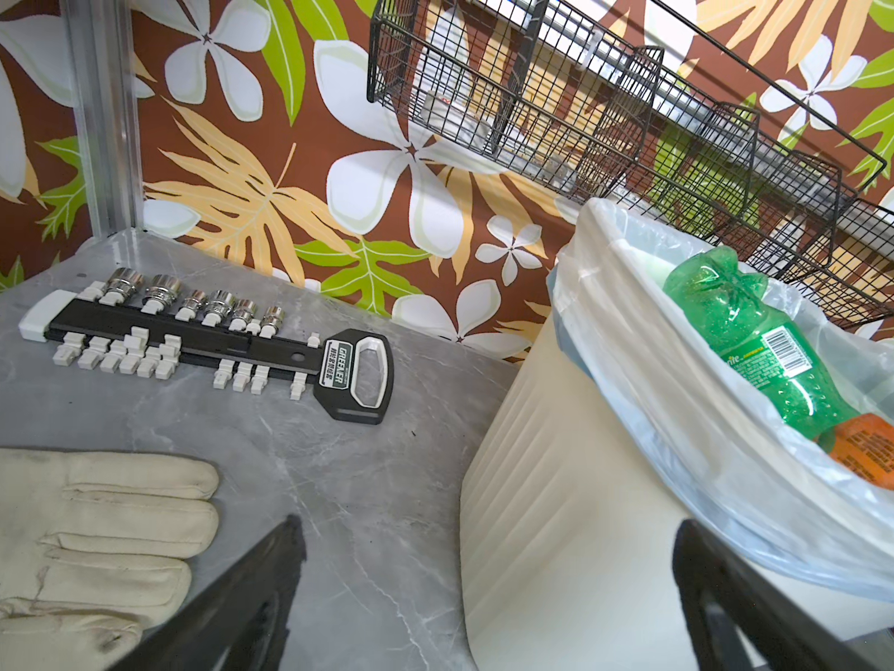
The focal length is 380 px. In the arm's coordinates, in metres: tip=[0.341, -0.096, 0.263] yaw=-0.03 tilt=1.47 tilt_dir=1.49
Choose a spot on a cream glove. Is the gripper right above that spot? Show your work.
Cream glove: pixel (69, 525)
Spot straight below the gripper: below the picture
Error right in the picture ~ -0.183 m
Error up in the picture ~ 0.091 m
Picture right, in the arm's axes = (cos(yaw), sin(yaw)) = (cos(-0.03), sin(-0.03)) = (1.000, -0.030)
Picture up, in the arm's axes = (-sin(yaw), cos(yaw)) = (0.030, 1.000)
Move = error right * picture right + error up * picture up = -0.183 * (1.000, -0.030) + 0.091 * (0.030, 1.000) = (-0.180, 0.096) m
New position = tip + move = (0.341, -0.096) + (-0.180, 0.096) = (0.161, 0.000) m
Length of the move = sqrt((-0.180)**2 + 0.096**2) = 0.204 m
Lined up (within 0.02 m)? 0.204 >= 0.02, so no
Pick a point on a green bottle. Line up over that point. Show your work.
Green bottle: pixel (751, 331)
Spot straight below the gripper: below the picture
Error right in the picture ~ 0.188 m
Error up in the picture ~ 0.165 m
Picture right, in the arm's axes = (cos(yaw), sin(yaw)) = (cos(-0.03), sin(-0.03)) = (1.000, -0.030)
Picture up, in the arm's axes = (-sin(yaw), cos(yaw)) = (0.030, 1.000)
Move = error right * picture right + error up * picture up = 0.188 * (1.000, -0.030) + 0.165 * (0.030, 1.000) = (0.193, 0.159) m
New position = tip + move = (0.341, -0.096) + (0.193, 0.159) = (0.534, 0.063) m
Length of the move = sqrt(0.193**2 + 0.159**2) = 0.250 m
Already lined up (within 0.02 m)? 0.250 >= 0.02, so no
